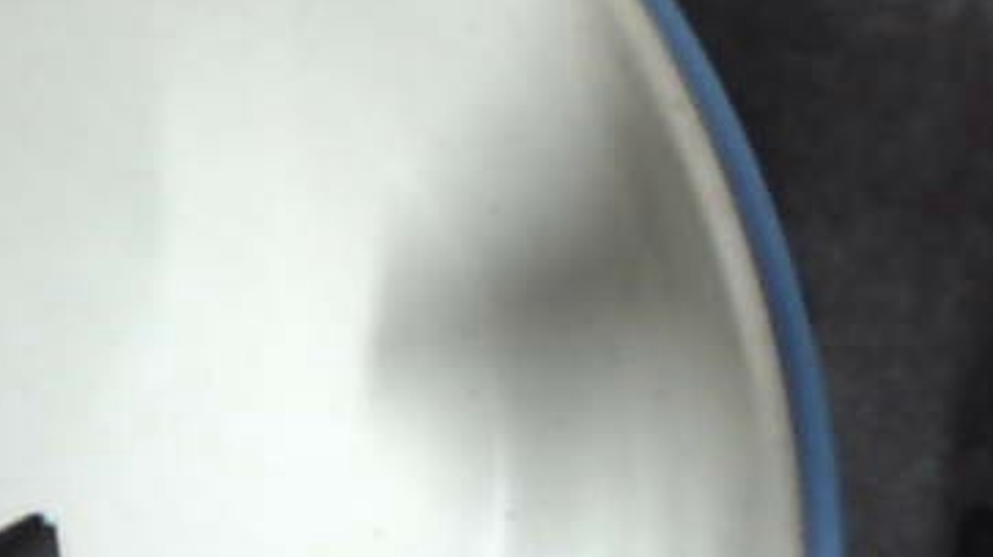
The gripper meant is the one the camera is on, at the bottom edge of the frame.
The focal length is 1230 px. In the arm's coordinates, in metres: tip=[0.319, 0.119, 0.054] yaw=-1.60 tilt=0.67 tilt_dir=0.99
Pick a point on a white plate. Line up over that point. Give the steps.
White plate: at (154, 289)
Going straight down, the gripper lands at: (608, 512)
Gap right in the picture ≈ -0.069 m
Gap up in the picture ≈ 0.022 m
Picture right, in the arm's axes = (cos(yaw), sin(yaw)) = (cos(-1.60), sin(-1.60)) = (-0.029, -1.000)
Picture up, in the arm's axes = (-sin(yaw), cos(yaw)) = (1.000, -0.029)
Move = gap right × picture right + gap up × picture up = -0.069 × (-0.029, -1.000) + 0.022 × (1.000, -0.029) = (0.024, 0.068) m
Target = tip + move = (0.319, 0.119) + (0.024, 0.068) = (0.343, 0.187) m
Distance to move = √(0.024² + 0.068²) = 0.072 m
Lined up to begin with (within 0.02 m)? 0.072 ≥ 0.02, so no
